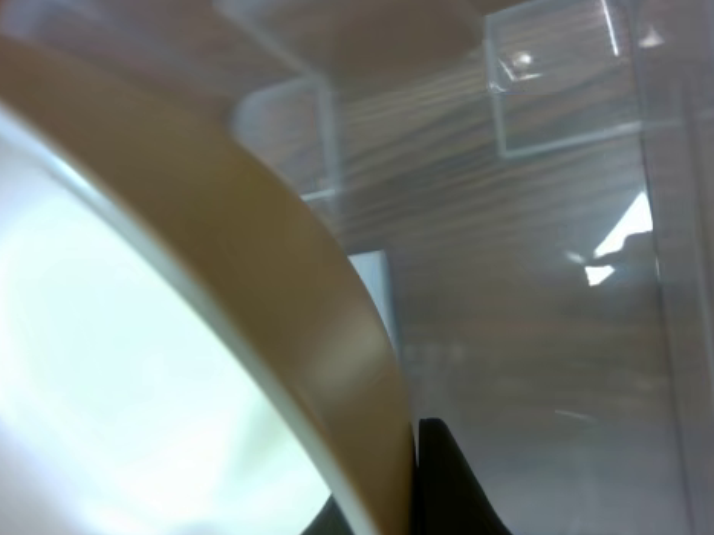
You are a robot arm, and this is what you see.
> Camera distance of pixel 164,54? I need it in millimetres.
The depth is 277 mm.
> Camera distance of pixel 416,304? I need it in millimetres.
The depth is 292 mm.
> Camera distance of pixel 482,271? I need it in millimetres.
The depth is 271 mm.
